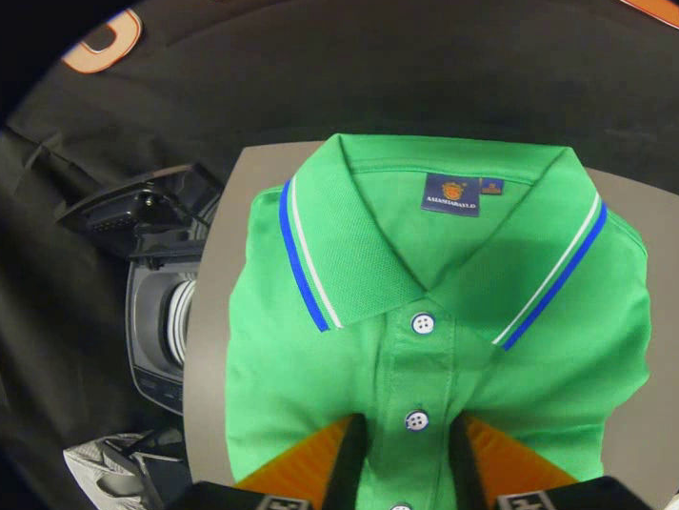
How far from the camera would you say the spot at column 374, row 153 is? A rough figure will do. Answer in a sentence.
From the viewpoint of this photo, the spot at column 374, row 153 is 17 cm away.
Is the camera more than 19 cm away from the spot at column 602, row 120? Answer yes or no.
yes
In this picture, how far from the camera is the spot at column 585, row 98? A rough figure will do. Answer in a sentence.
The camera's distance to the spot at column 585, row 98 comes out to 39 cm.
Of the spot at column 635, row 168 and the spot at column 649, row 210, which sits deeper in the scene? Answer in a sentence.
Between the spot at column 649, row 210 and the spot at column 635, row 168, the one that lies farther from the camera is the spot at column 635, row 168.
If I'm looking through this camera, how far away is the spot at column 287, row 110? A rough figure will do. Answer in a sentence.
From the lens, the spot at column 287, row 110 is about 63 cm away.
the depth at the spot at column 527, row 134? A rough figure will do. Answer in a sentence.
Measured from the camera, the spot at column 527, row 134 is 57 cm away.
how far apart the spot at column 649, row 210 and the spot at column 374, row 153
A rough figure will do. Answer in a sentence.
Going straight from the spot at column 649, row 210 to the spot at column 374, row 153 covers 19 cm.
